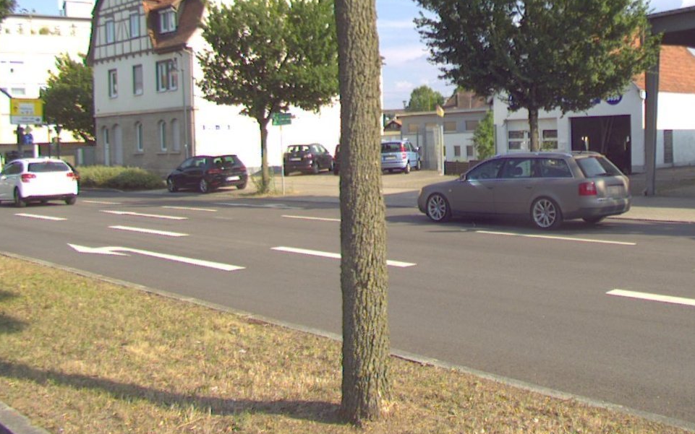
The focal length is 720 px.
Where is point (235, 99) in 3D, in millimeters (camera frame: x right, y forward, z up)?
(-3963, 26683, 4154)

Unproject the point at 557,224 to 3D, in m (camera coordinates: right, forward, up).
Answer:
(3.84, 12.92, -0.14)

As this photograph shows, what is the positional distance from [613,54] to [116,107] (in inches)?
1251

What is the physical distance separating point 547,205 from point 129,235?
8.23 meters

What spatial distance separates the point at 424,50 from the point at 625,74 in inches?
215

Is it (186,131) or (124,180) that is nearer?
(124,180)

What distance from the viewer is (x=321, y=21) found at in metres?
24.3

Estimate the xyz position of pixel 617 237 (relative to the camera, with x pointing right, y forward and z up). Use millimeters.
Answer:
(4493, 11618, -363)

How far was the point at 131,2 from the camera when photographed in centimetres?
3989

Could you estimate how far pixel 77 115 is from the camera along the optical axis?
50084 mm

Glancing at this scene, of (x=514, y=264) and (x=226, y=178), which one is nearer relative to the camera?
(x=514, y=264)

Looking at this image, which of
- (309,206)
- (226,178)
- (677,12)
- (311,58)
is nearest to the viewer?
(677,12)

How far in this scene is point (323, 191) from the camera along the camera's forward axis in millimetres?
28491

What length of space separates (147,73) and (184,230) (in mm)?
25584

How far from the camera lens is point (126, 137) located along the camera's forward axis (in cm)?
4146

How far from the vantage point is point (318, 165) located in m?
36.3

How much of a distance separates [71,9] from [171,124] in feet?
157

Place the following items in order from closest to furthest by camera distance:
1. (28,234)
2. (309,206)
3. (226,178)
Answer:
(28,234)
(309,206)
(226,178)

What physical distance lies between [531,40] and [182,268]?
415 inches

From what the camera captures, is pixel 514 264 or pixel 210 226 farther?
pixel 210 226

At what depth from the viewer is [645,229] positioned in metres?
12.8

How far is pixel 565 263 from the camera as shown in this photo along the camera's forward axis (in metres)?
9.17

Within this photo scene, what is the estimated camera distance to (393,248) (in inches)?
452
